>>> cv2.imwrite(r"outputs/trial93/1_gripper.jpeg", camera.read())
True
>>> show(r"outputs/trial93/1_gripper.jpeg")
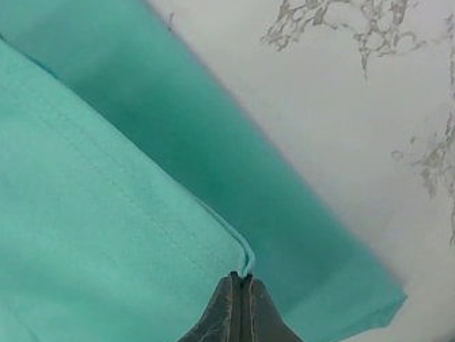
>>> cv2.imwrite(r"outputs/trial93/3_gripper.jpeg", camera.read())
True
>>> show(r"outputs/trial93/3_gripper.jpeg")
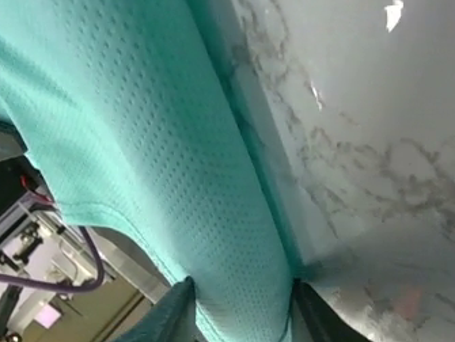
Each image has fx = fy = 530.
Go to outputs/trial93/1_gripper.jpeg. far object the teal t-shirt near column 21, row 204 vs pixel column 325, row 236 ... pixel column 325, row 236
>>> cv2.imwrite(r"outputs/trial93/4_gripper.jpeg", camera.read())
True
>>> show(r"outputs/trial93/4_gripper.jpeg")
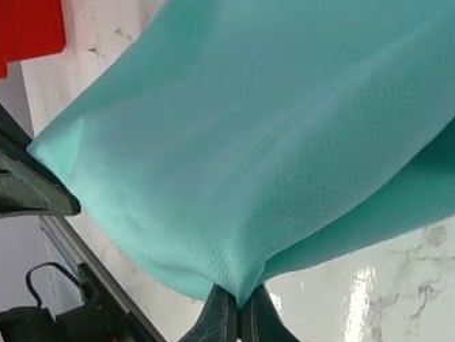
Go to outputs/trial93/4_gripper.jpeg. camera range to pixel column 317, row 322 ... 32 centimeters
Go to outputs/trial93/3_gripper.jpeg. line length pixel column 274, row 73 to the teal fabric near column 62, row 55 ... 4 centimeters
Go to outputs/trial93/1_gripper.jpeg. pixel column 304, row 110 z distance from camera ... 27 centimeters
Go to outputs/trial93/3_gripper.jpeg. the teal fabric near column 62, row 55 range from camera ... 9 centimeters
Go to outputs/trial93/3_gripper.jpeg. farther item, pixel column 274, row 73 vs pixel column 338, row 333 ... pixel column 338, row 333
